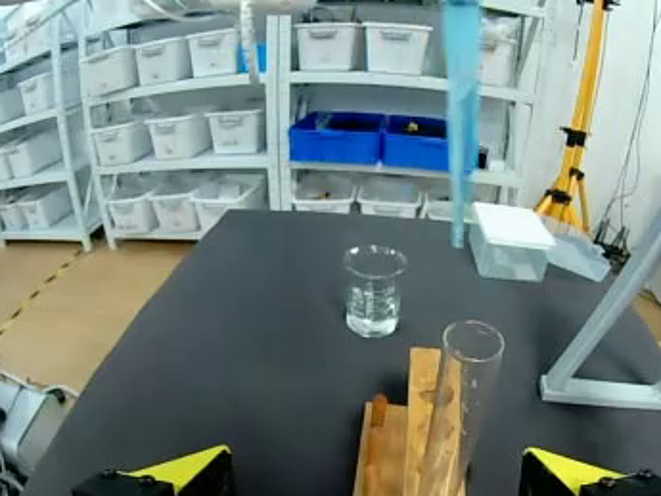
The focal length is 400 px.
How far is the spot at pixel 146,75 located from the white tip box at 510,238, in centimetres? Just the number.
=> 201.8
How far is the spot at pixel 232,292 located from the spot at pixel 317,464, in centimetres? Just the number.
=> 28.0
How far is the spot at pixel 85,460 located from the spot at pixel 148,232, in centimetres? Just the number.
=> 211.9
How far is the spot at pixel 129,110 located from the spot at pixel 533,90, in centimetres? Just the number.
=> 239.6
Find the distance between the white tip box at 510,238 and the camera. (in centimetres) Just the number.
=> 51.4
Need to know if the spot at pixel 232,292 is further from the camera than the spot at pixel 85,460.
=> Yes
